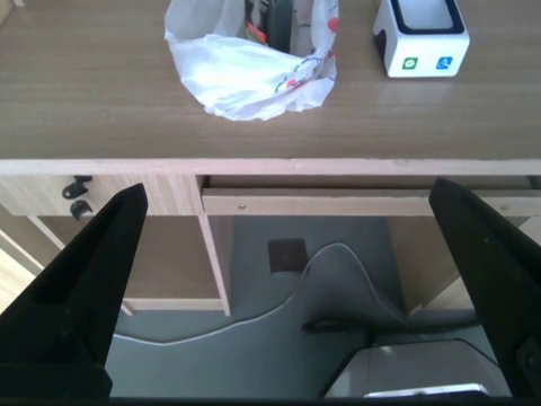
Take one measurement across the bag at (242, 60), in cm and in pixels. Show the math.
True size ~ 19.7 cm
Edges: (174, 60), (334, 60)
Apparent size = 334 - 174 = 160 px
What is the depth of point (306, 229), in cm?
116.6
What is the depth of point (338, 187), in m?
0.526
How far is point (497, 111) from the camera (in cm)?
46.8
